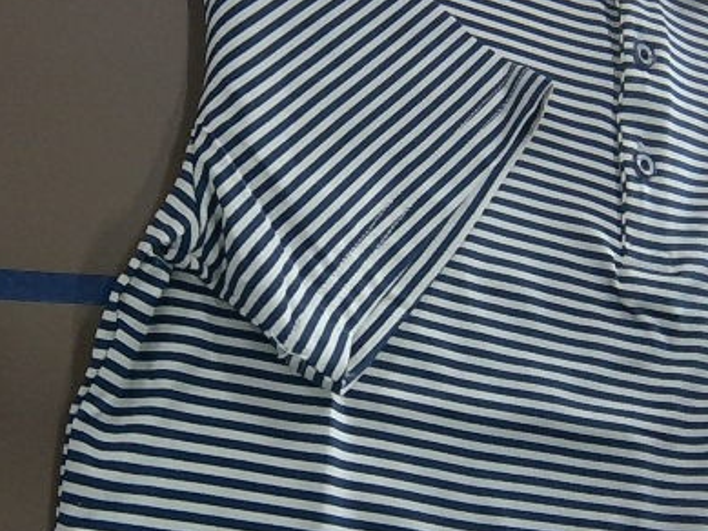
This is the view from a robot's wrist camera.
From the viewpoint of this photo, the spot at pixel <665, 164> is 375 millimetres away.
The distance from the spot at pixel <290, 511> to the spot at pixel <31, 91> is 165 millimetres.
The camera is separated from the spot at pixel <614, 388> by 336 millimetres.
